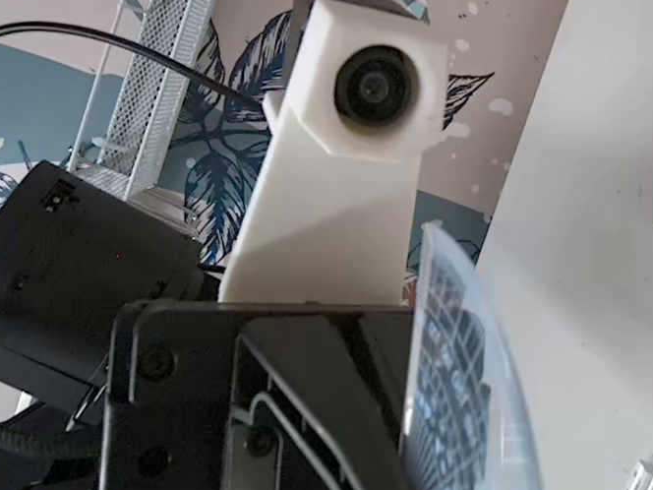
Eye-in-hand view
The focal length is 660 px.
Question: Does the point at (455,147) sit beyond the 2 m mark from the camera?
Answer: no

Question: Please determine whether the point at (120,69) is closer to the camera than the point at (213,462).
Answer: no

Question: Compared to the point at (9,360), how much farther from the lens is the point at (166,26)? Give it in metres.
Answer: 0.381

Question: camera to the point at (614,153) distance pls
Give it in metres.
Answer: 0.420

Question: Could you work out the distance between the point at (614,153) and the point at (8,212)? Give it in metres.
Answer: 0.352

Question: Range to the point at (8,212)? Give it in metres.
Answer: 0.221

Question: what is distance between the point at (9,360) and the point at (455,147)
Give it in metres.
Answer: 0.517

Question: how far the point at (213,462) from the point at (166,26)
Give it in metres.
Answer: 0.522

